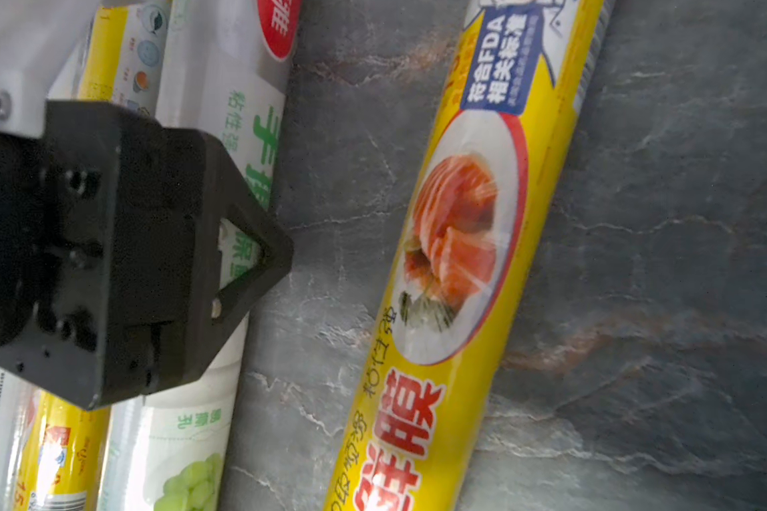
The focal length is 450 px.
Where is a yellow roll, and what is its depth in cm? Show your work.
Location: (441, 344)
Endpoints: (385, 295), (508, 333)
Span in the image = √((508 - 385)² + (333 - 295)²) = 129 px
Real span ≈ 3.7 cm
Distance = focal length × real span / span in the image = 450 × 3.7 / 129 = 12.9 cm
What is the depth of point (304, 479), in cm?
19.0
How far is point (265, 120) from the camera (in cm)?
17.1
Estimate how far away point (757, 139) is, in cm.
12.6
